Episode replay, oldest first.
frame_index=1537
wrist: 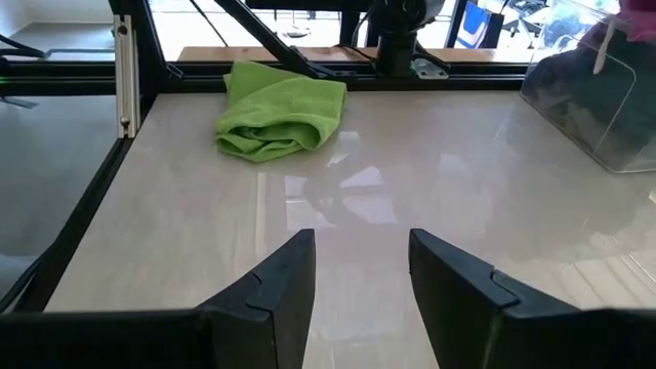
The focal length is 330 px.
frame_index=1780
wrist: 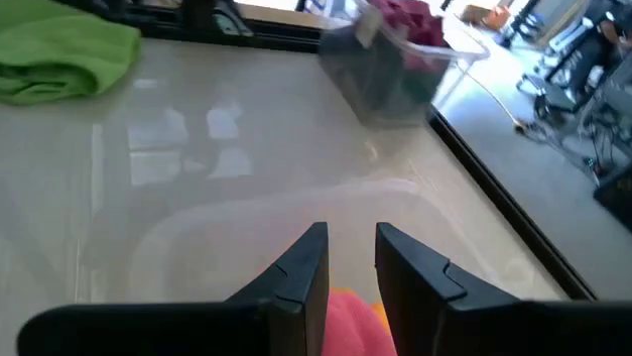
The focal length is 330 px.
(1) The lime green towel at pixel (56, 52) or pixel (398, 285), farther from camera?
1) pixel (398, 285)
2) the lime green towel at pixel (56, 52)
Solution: 2) the lime green towel at pixel (56, 52)
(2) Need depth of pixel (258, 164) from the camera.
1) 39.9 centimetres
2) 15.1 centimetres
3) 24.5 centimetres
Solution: 1) 39.9 centimetres
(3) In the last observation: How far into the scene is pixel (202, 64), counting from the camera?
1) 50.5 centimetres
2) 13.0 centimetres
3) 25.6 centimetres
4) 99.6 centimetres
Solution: 1) 50.5 centimetres
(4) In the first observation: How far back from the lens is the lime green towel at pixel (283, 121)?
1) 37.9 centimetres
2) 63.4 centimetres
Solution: 1) 37.9 centimetres
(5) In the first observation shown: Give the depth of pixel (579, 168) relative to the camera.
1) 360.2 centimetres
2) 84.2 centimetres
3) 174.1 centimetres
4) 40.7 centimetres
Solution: 4) 40.7 centimetres
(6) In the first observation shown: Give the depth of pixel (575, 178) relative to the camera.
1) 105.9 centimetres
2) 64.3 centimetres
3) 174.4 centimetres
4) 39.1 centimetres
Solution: 4) 39.1 centimetres
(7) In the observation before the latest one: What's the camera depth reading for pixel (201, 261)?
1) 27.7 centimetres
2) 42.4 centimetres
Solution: 1) 27.7 centimetres
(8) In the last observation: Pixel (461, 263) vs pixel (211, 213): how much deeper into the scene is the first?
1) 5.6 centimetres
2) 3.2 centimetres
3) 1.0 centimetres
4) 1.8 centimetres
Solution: 1) 5.6 centimetres
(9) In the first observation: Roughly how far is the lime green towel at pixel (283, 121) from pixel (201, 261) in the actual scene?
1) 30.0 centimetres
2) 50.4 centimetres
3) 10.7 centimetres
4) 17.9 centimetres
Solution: 4) 17.9 centimetres
